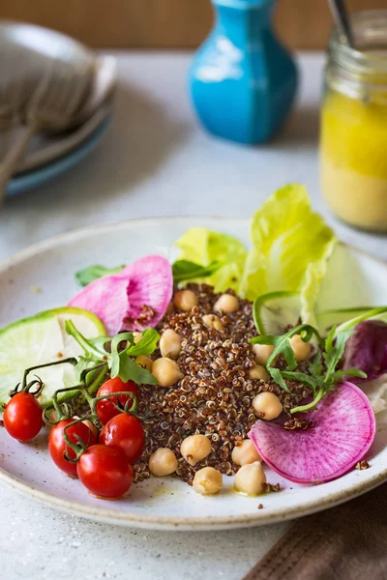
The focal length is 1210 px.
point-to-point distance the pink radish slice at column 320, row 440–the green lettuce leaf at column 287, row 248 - 153 mm
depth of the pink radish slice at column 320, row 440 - 602 mm
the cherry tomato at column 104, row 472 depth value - 566 mm
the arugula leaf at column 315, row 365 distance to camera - 628 mm
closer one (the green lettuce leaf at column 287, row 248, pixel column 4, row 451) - pixel column 4, row 451
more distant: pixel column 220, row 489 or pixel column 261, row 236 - pixel column 261, row 236
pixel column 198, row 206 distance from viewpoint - 881 mm
